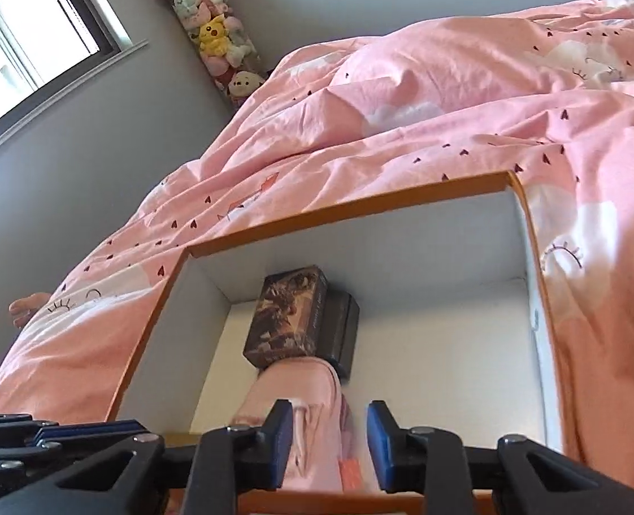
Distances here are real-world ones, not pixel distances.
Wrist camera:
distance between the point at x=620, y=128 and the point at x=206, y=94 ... 2013mm
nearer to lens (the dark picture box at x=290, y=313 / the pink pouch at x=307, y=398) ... The pink pouch
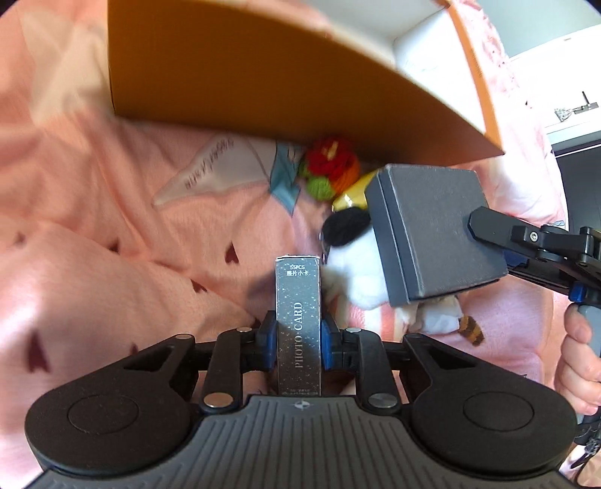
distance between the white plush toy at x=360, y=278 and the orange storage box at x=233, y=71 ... 135mm
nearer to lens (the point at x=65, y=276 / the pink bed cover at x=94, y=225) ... The point at x=65, y=276
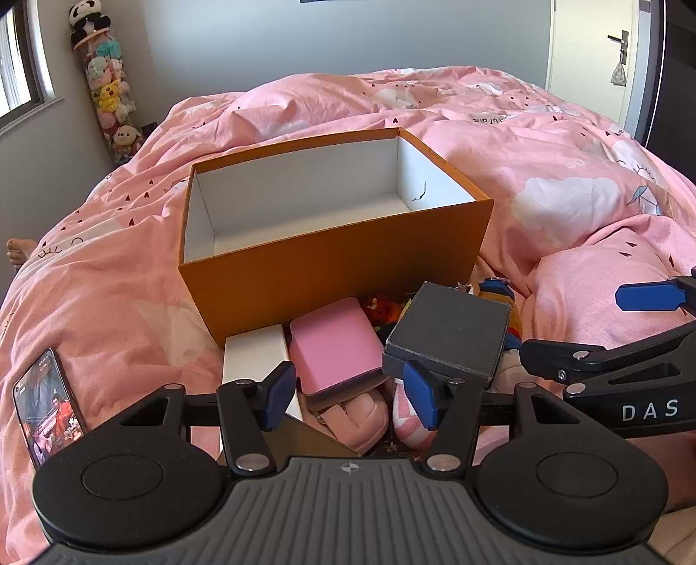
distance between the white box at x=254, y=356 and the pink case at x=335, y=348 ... 71mm
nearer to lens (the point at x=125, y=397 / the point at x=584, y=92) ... The point at x=125, y=397
